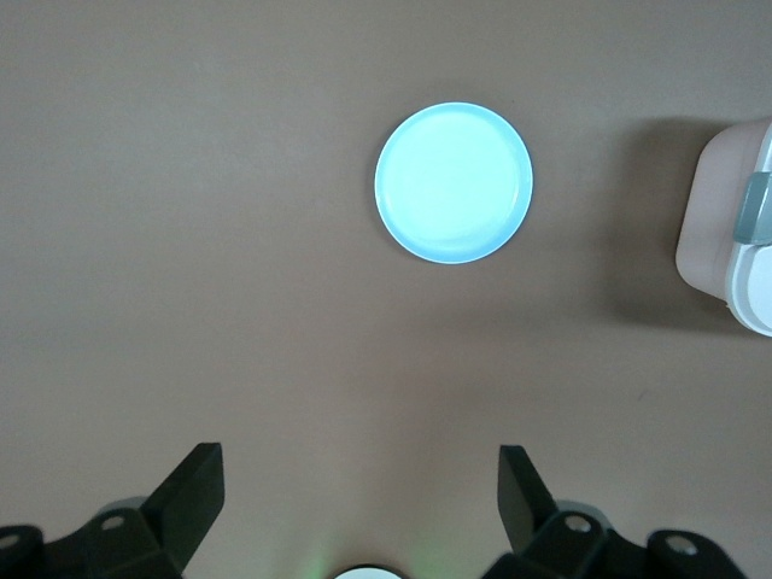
Width-wise, the light blue plate comes in at nineteen centimetres.
The camera's distance to the light blue plate comes out to fifty-six centimetres.
